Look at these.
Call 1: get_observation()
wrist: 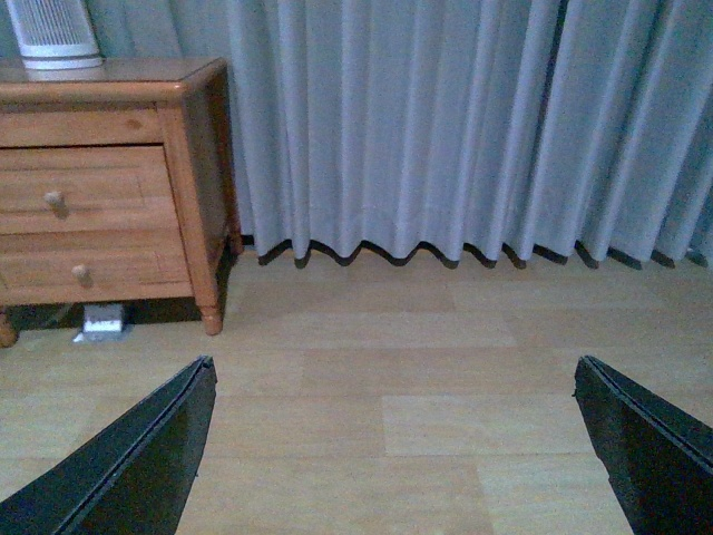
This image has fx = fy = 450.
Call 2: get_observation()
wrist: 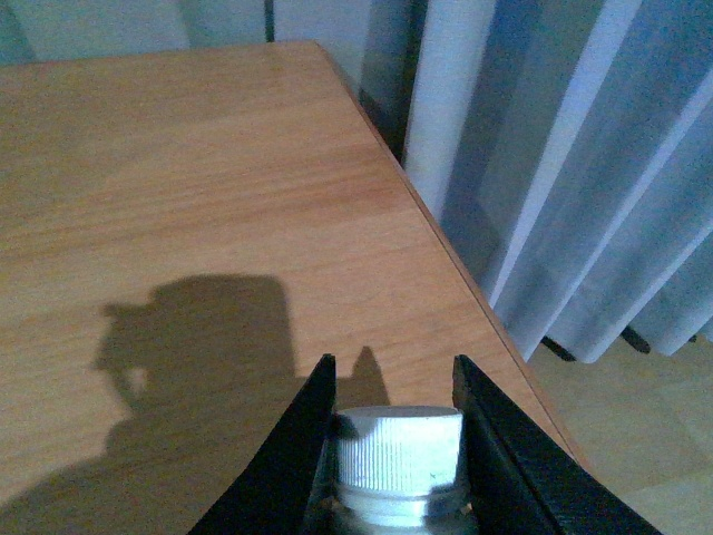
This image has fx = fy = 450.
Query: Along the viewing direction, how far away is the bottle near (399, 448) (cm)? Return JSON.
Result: {"result_cm": 7.7}
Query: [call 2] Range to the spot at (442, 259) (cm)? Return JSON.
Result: {"result_cm": 20.2}
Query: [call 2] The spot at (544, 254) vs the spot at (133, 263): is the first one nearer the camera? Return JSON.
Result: {"result": false}
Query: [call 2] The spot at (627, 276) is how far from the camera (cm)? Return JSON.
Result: {"result_cm": 58.5}
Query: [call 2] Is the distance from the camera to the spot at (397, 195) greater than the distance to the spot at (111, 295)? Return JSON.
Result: {"result": true}
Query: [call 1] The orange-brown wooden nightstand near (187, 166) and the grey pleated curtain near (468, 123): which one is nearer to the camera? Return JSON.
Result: {"result": "orange-brown wooden nightstand"}
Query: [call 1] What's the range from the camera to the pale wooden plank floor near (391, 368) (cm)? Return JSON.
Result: {"result_cm": 86.0}
